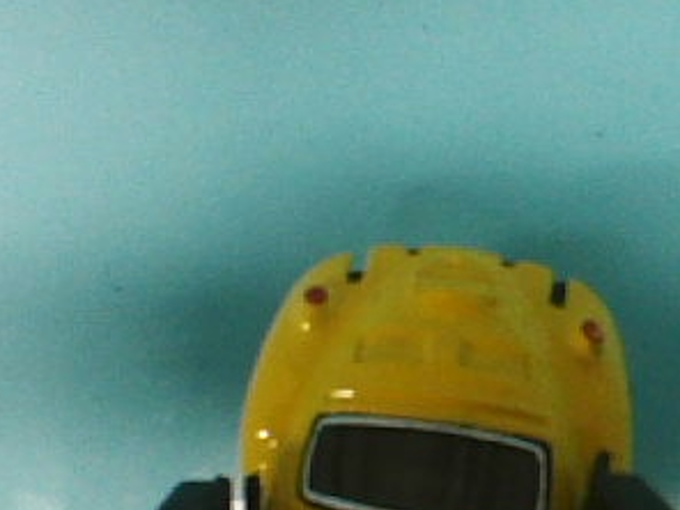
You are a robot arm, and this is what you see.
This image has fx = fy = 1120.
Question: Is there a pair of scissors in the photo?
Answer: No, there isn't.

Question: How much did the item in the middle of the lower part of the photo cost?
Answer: Can't tell from a photo.

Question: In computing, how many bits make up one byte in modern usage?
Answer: Eight bits.

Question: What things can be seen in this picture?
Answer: A yellow toy car, a blue-green surface and dark gripper tips.

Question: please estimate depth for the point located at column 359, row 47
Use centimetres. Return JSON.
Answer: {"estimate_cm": 17}

